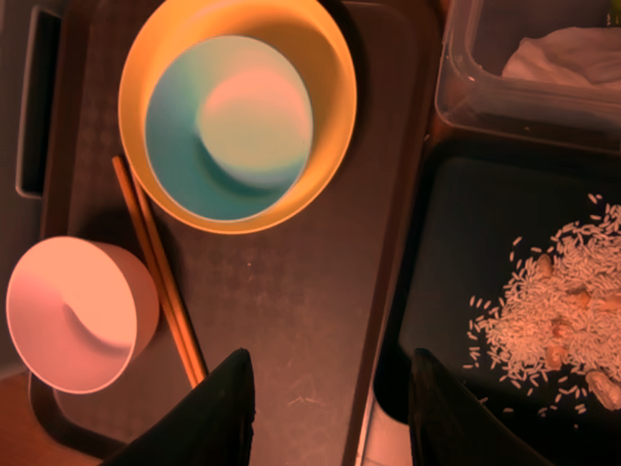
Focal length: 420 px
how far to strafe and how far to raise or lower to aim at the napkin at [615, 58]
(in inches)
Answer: Right 7 inches and up 2 inches.
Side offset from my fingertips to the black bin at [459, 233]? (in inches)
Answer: Right 4 inches.
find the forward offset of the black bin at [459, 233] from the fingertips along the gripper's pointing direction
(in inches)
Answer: 8 inches.
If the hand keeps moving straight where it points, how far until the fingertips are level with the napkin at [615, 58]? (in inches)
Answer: 8 inches.
